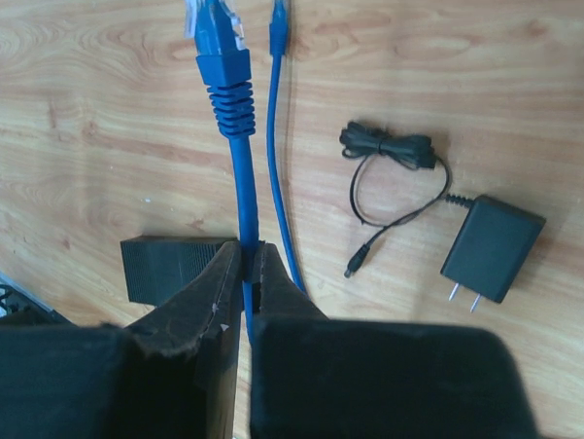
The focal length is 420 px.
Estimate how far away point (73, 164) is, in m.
0.520
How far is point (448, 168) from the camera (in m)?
0.251
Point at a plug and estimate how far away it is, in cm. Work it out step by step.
Location: (499, 230)
Edges: (474, 291), (508, 205)
Span in pixels = √((508 - 474)² + (291 - 205)²) = 92 px
True span ≈ 5.0 cm
Distance = focal length · true span / span in pixels = 420 · 5.0 / 92 = 22.8 cm
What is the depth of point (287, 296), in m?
0.094
